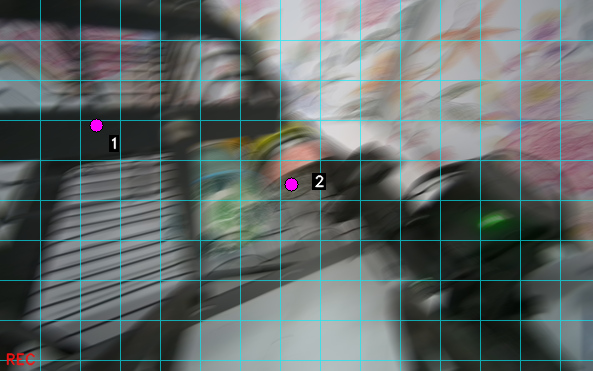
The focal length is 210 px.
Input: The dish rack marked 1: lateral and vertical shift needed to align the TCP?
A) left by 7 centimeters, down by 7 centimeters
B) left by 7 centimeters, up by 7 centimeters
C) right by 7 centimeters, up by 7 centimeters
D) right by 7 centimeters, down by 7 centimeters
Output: B)
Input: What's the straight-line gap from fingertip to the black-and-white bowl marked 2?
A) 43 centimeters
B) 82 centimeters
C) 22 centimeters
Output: C)
